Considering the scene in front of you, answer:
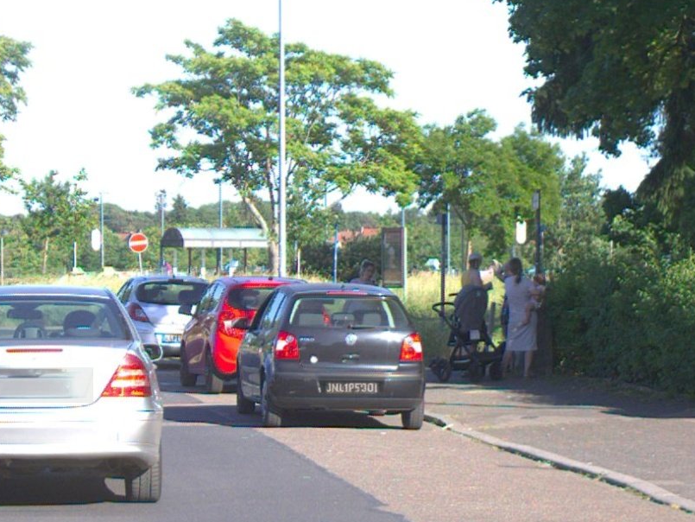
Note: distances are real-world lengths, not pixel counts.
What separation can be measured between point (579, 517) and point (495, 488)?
2585mm

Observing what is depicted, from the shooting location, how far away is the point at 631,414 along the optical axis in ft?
101

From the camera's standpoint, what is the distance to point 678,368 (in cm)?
3511

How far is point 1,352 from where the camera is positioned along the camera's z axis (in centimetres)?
1798

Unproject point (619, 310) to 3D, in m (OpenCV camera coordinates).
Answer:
(3.41, 0.62, 37.40)

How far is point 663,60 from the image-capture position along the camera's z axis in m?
36.6

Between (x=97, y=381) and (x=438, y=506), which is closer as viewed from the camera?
(x=97, y=381)

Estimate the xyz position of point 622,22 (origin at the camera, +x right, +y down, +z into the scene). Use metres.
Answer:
(3.28, -2.82, 35.63)

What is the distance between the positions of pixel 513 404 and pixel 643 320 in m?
3.63

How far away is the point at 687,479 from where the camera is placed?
2257 cm

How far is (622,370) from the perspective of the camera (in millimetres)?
38098

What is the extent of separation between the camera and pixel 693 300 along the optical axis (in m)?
33.7

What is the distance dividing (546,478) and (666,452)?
3.27 meters

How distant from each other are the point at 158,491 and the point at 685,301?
15.9 meters

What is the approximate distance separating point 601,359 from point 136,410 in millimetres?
21790

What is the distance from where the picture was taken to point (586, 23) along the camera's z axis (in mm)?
35891

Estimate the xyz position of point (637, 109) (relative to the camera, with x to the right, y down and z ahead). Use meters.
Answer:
(3.59, -1.86, 36.96)

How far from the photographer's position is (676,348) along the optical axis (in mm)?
35149

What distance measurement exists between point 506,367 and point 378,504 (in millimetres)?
19345
